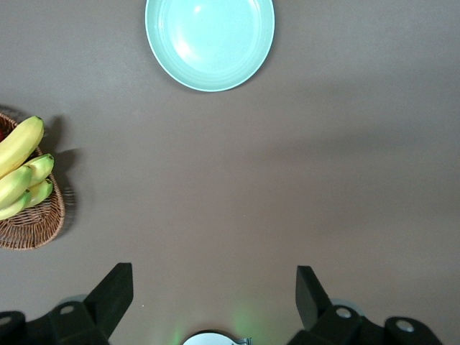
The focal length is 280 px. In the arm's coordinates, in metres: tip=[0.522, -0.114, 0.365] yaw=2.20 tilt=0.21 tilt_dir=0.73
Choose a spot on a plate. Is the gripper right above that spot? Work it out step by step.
Plate: at (211, 44)
Spot straight below the gripper: (221, 149)
Offset right in the image ≈ -0.011 m
Offset up in the image ≈ 0.179 m
Image right, in the arm's axes = (cos(yaw), sin(yaw)) = (cos(2.20), sin(2.20)) = (-0.589, 0.808)
Image up, in the arm's axes = (-sin(yaw), cos(yaw)) = (-0.808, -0.589)
Move = offset right × image right + offset up × image up = -0.011 × (-0.589, 0.808) + 0.179 × (-0.808, -0.589) = (-0.138, -0.114) m
New position = tip + move = (0.522, -0.114) + (-0.138, -0.114) = (0.384, -0.228) m
Distance to move = √((-0.138)² + (-0.114)²) = 0.179 m
Lined up (within 0.02 m)? 0.179 ≥ 0.02, so no
